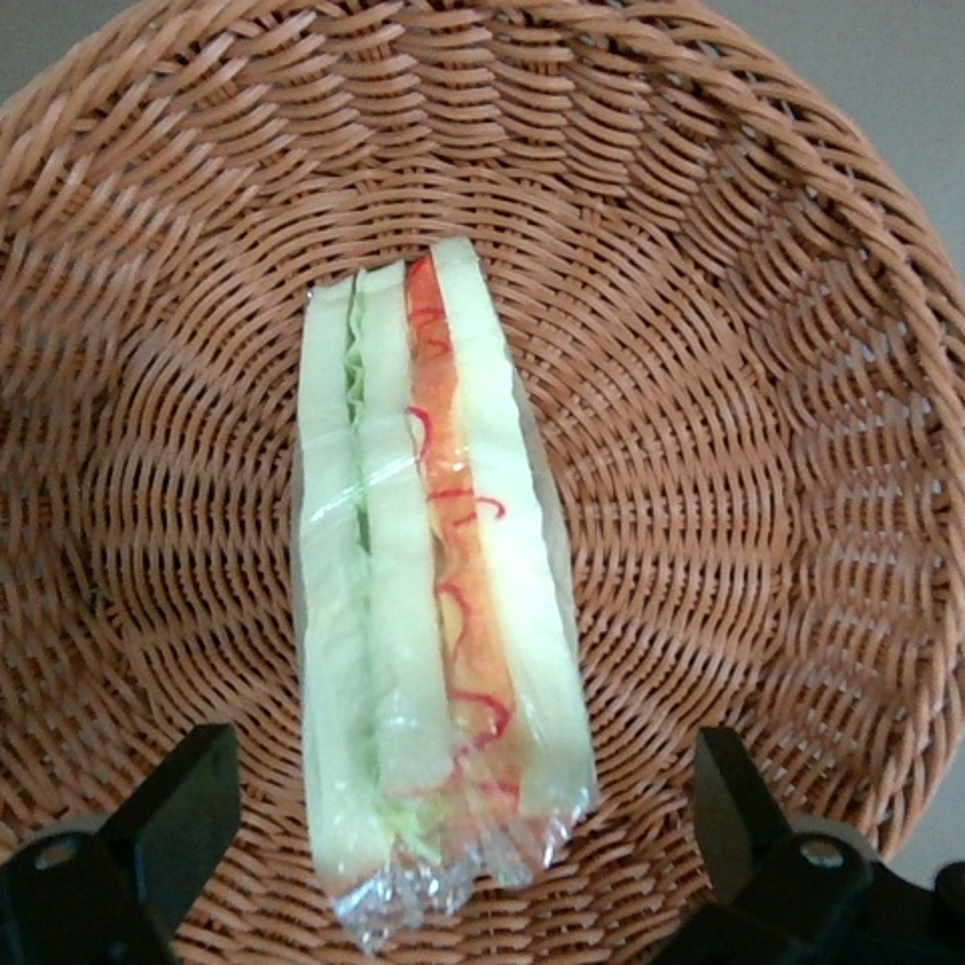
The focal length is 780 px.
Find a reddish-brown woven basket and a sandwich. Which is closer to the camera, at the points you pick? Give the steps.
Reddish-brown woven basket: at (807, 421), depth ≈ 22.5 cm
Sandwich: at (427, 604), depth ≈ 14.1 cm
Depths: 14.1 < 22.5
Answer: sandwich
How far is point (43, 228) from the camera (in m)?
0.19
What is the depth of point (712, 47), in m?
0.18
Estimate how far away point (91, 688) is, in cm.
23.4
